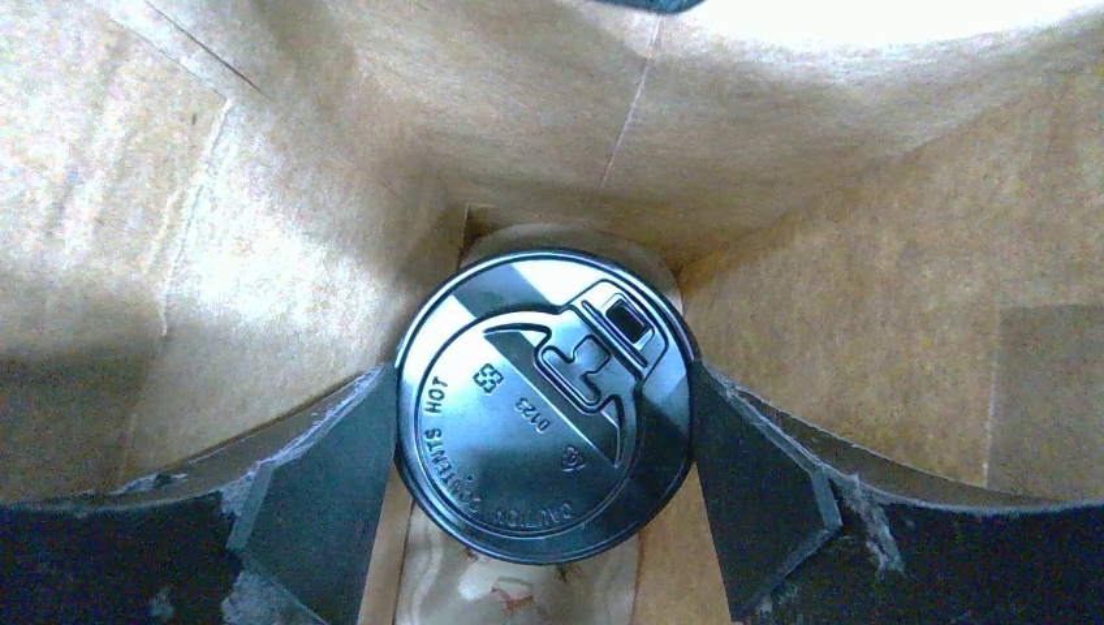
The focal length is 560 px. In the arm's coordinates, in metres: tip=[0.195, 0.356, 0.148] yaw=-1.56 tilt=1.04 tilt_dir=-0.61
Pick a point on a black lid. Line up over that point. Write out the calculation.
Black lid: pixel (550, 350)
Where the gripper would land: (543, 377)
Offset right in the picture: about 0.001 m
Offset up in the picture: about 0.008 m
Picture right, in the arm's axes = (cos(yaw), sin(yaw)) = (cos(-1.56), sin(-1.56)) = (0.011, -1.000)
Picture up, in the arm's axes = (-sin(yaw), cos(yaw)) = (1.000, 0.011)
Move = offset right * picture right + offset up * picture up = 0.001 * (0.011, -1.000) + 0.008 * (1.000, 0.011) = (0.008, -0.001) m
New position = tip + move = (0.195, 0.356) + (0.008, -0.001) = (0.203, 0.355) m
Length of the move = sqrt(0.008^2 + (-0.001)^2) = 0.008 m
Lined up already (within 0.02 m)? 0.008 < 0.02, so yes
